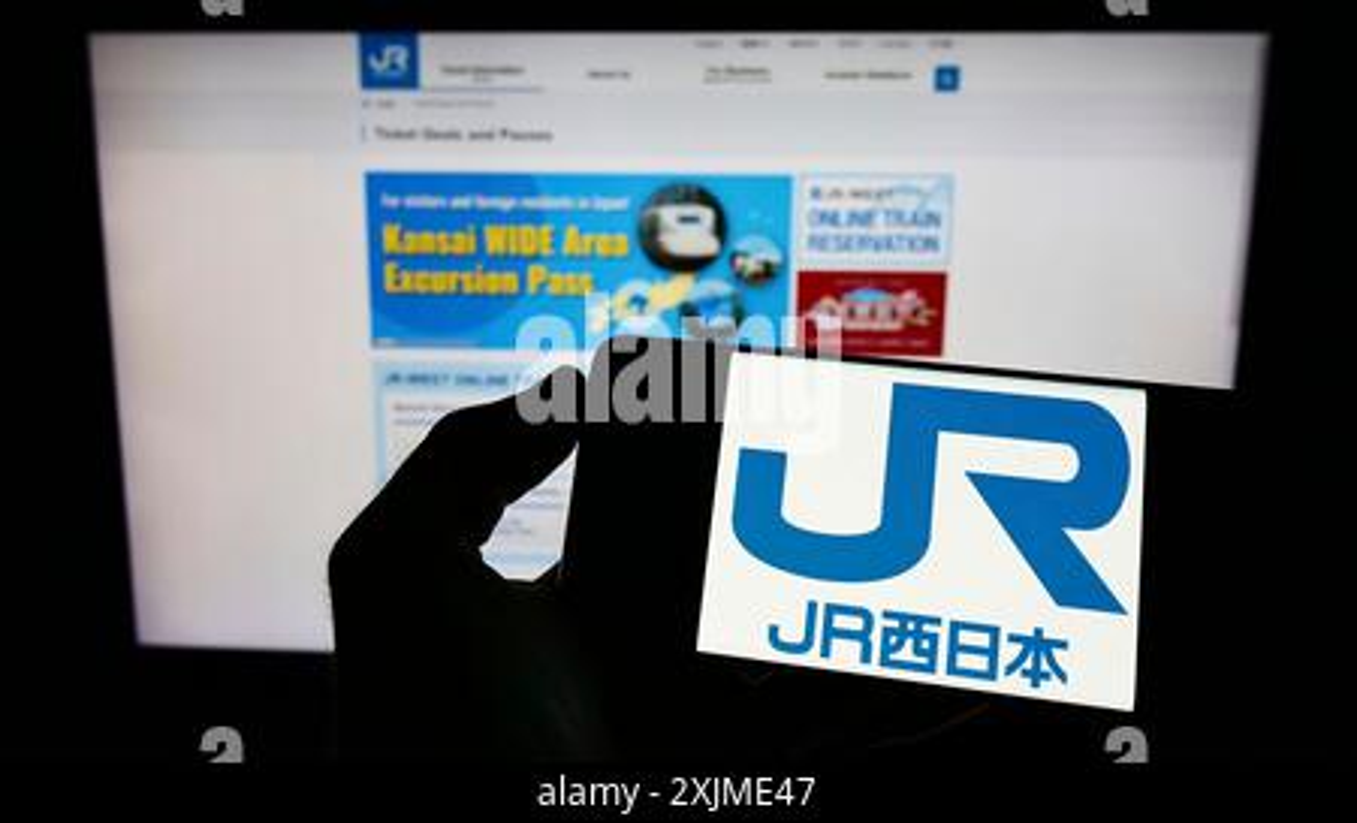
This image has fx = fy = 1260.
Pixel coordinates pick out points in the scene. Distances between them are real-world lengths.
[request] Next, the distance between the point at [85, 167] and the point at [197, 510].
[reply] 18.0 cm.
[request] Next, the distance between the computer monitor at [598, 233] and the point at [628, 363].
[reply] 18.5 cm.
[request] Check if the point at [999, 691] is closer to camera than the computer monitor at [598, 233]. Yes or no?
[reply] Yes.
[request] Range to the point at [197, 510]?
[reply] 65.5 cm.
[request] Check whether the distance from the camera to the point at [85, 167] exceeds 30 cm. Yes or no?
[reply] Yes.
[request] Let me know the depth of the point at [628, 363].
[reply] 44.6 cm.
